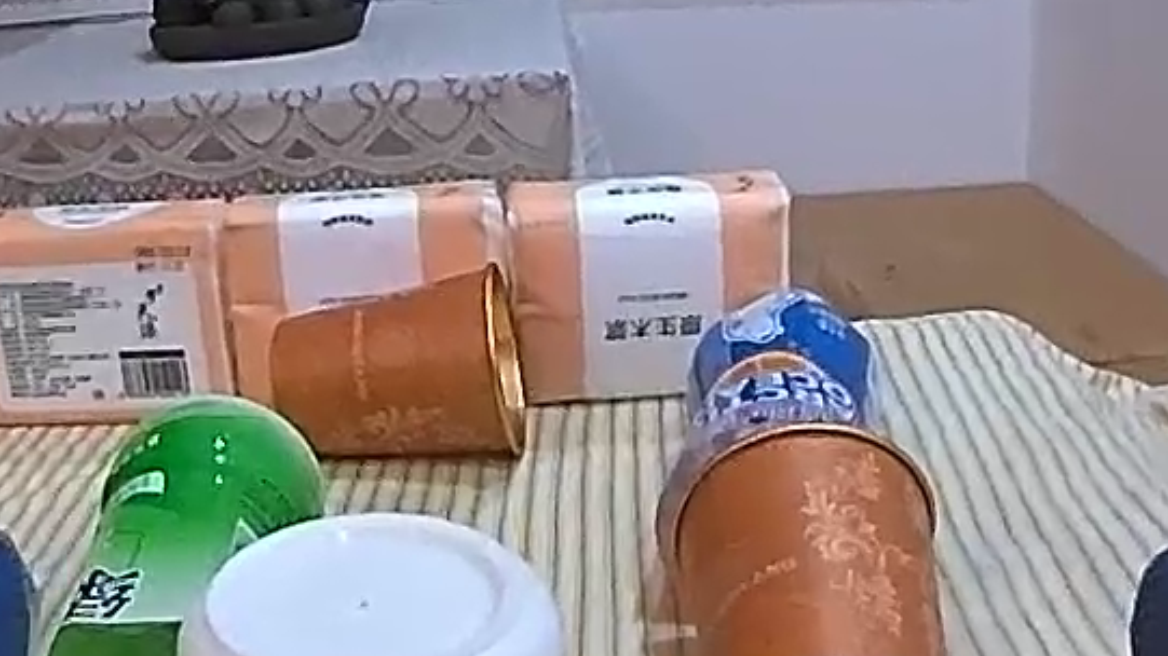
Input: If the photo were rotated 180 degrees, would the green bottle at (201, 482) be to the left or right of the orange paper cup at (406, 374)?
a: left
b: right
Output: b
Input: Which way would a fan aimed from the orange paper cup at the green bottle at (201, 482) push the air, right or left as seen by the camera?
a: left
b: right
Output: a
